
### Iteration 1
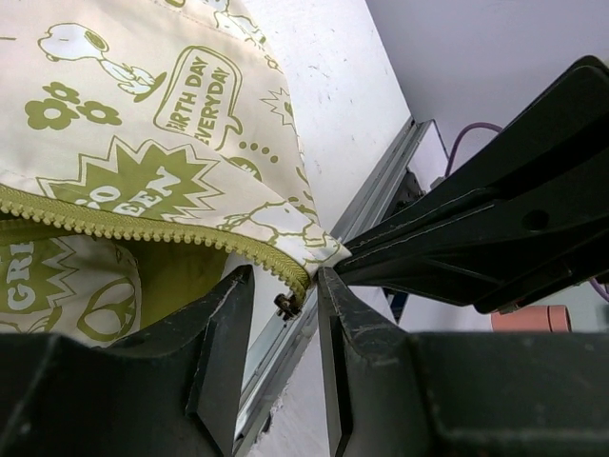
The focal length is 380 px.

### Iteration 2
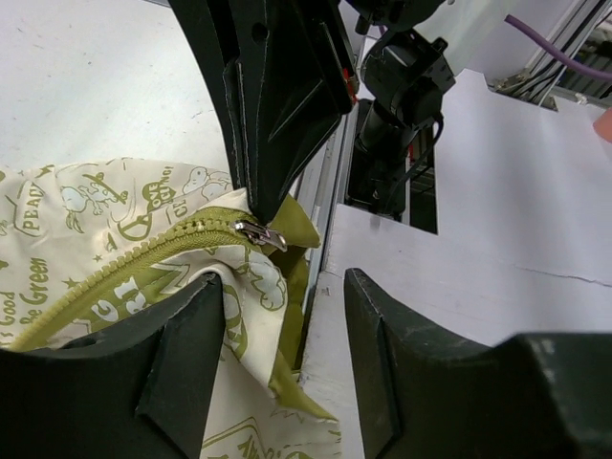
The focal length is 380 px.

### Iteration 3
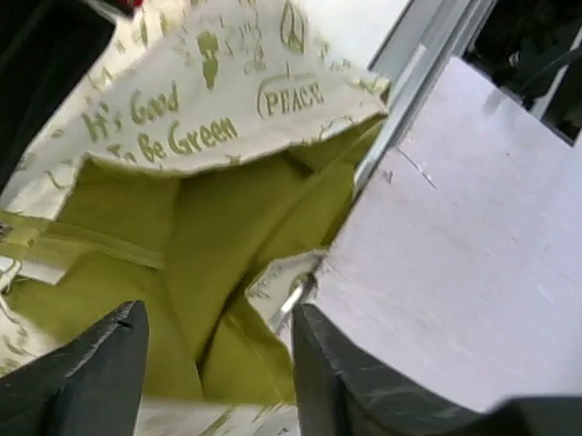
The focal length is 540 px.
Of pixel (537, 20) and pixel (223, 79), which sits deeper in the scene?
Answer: pixel (537, 20)
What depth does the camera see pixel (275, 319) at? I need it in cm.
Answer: 34.9
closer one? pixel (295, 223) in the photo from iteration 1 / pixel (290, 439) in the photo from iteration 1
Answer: pixel (295, 223) in the photo from iteration 1
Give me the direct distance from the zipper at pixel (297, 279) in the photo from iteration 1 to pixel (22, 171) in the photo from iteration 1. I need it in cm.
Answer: 10.9
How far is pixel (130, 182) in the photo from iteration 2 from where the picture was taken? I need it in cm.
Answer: 34.2
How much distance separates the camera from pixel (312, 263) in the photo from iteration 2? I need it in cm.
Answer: 37.3
